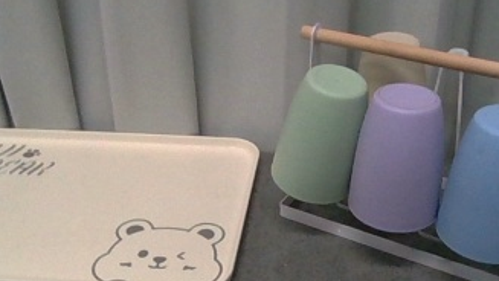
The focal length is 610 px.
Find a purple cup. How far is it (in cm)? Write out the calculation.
Position in the image: (397, 171)
Endpoints: (388, 232), (409, 85)
Size in pixels = √((409 − 388)² + (232 − 85)²) = 148 px
Actual size ≈ 12.1 cm
Distance = focal length × actual size ÷ size in pixels = 610 × 12.1 ÷ 148 = 49.9 cm
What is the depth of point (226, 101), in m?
0.716
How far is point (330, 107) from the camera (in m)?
0.495
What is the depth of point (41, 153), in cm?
72.3
